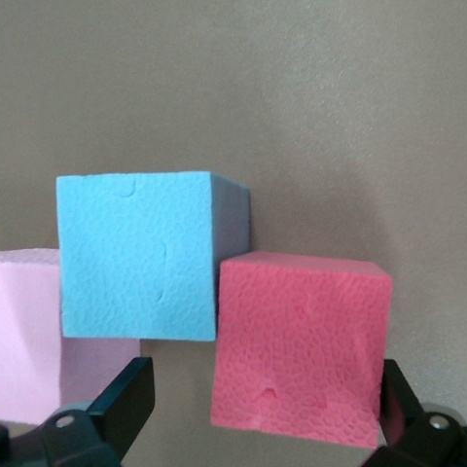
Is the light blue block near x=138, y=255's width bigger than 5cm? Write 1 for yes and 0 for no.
1
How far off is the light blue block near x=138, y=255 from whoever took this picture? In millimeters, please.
Estimated at 134mm.
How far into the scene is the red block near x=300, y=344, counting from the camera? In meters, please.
Estimated at 0.13m.
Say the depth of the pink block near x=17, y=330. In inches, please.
Around 6in.
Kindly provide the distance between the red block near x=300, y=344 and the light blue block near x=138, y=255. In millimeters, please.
About 65mm apart.
